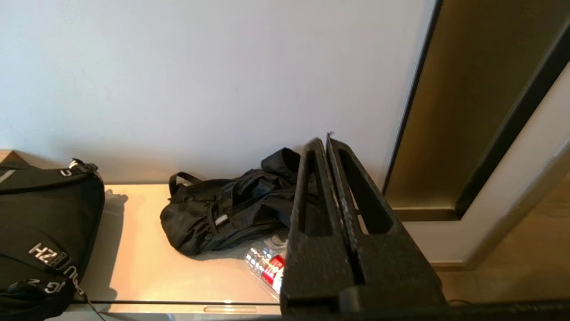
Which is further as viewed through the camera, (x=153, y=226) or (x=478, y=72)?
(x=153, y=226)

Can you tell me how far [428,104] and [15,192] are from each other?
36.18 inches

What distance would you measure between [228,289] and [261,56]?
1.694 feet

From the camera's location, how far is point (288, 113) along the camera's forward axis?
667mm

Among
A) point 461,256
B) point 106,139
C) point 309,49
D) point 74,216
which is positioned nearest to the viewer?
point 309,49

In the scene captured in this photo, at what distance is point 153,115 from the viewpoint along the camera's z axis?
0.690 meters

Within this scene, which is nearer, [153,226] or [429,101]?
[429,101]

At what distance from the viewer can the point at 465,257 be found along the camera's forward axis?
1235 millimetres

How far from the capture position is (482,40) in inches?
20.71

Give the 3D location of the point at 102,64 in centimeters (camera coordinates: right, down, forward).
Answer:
(-38.9, -21.1, 59.2)

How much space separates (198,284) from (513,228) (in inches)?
41.67

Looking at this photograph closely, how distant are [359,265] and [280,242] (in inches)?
23.98

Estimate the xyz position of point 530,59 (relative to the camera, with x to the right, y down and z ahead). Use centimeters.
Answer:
(47.9, -20.9, 55.8)

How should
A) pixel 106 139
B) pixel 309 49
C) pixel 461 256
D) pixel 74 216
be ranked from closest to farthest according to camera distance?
pixel 309 49, pixel 74 216, pixel 106 139, pixel 461 256

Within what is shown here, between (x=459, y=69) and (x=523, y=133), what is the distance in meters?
0.281

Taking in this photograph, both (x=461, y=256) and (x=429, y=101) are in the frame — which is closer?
(x=429, y=101)

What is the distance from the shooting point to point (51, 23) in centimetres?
53.1

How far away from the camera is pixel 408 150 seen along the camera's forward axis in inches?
29.63

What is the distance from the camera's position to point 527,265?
4.632 feet

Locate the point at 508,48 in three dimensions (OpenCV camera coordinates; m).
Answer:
(0.423, -0.223, 0.540)

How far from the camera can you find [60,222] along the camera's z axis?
609mm

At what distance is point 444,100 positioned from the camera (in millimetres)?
630

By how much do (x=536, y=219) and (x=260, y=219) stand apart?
171.1 cm
